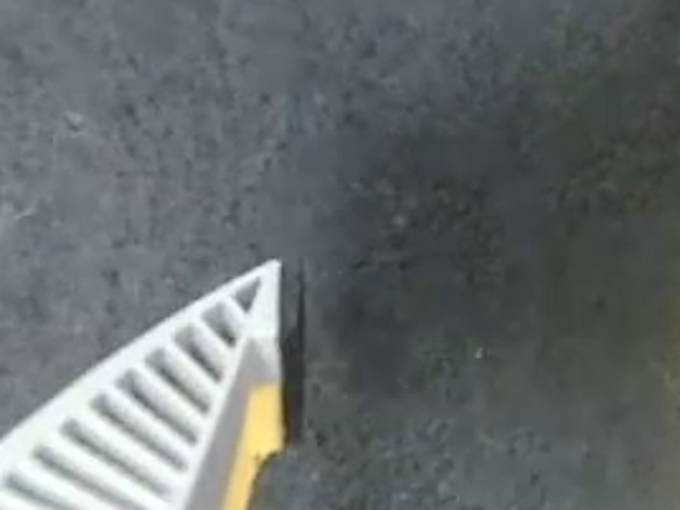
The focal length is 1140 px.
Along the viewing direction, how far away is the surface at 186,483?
That's 9.4cm.
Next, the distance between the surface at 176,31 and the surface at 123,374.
Around 3.9cm.
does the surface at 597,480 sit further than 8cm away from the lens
Yes.
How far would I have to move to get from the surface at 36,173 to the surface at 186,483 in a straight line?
It comes to 4.9cm.
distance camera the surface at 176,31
About 12.2cm.
